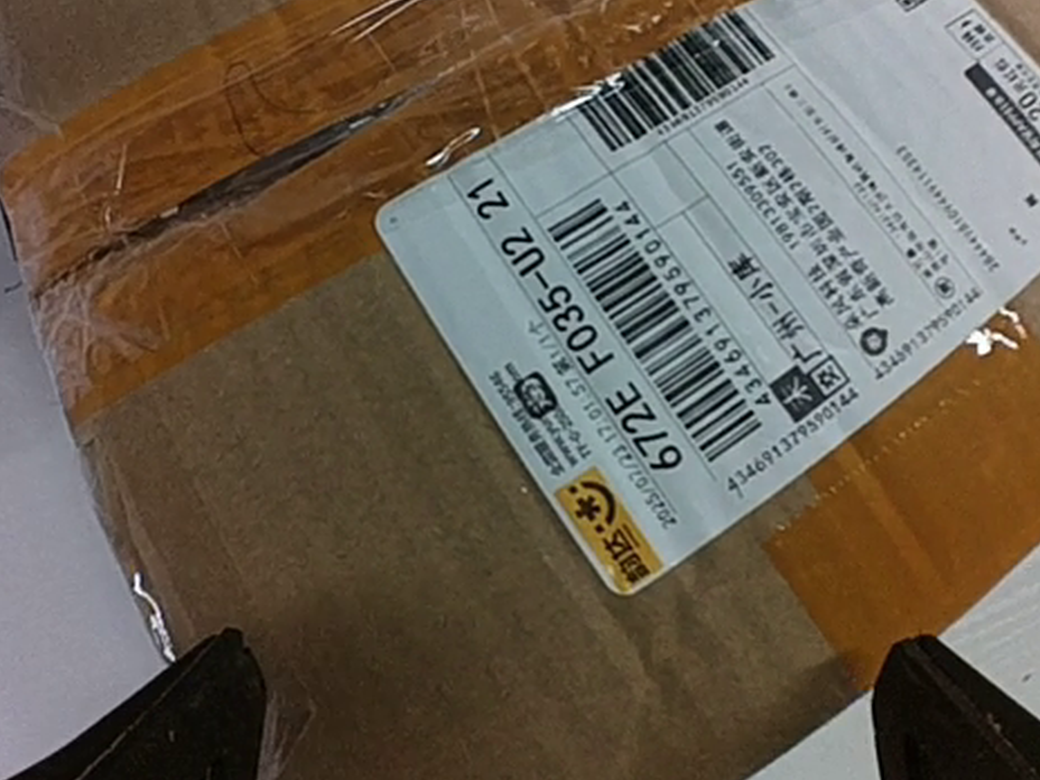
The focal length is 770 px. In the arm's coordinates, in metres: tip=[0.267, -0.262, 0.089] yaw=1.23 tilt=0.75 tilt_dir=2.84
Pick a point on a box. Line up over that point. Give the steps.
Box: pixel (270, 34)
Where the gripper would land: (576, 682)
Error right in the image ≈ -0.060 m
Error up in the image ≈ 0.112 m
Image right, in the arm's axes = (cos(yaw), sin(yaw)) = (cos(1.23), sin(1.23)) = (0.334, 0.942)
Image up, in the arm's axes = (-sin(yaw), cos(yaw)) = (-0.942, 0.334)
Move = error right × image right + error up × image up = -0.060 × (0.334, 0.942) + 0.112 × (-0.942, 0.334) = (-0.126, -0.019) m
Target = tip + move = (0.267, -0.262) + (-0.126, -0.019) = (0.141, -0.281) m
Length of the move = √((-0.126)² + (-0.019)²) = 0.127 m
Already lined up (within 0.02 m)? 0.127 ≥ 0.02, so no
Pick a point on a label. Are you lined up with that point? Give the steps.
Label: pixel (682, 281)
Where the gripper would land: (576, 682)
Error right in the image ≈ 0.017 m
Error up in the image ≈ 0.061 m
Image right, in the arm's axes = (cos(yaw), sin(yaw)) = (cos(1.23), sin(1.23)) = (0.334, 0.942)
Image up, in the arm's axes = (-sin(yaw), cos(yaw)) = (-0.942, 0.334)
Move = error right × image right + error up × image up = 0.017 × (0.334, 0.942) + 0.061 × (-0.942, 0.334) = (-0.052, 0.036) m
Target = tip + move = (0.267, -0.262) + (-0.052, 0.036) = (0.215, -0.226) m
Length of the move = √((-0.052)² + 0.036²) = 0.063 m
Lined up (within 0.02 m)? 0.063 ≥ 0.02, so no
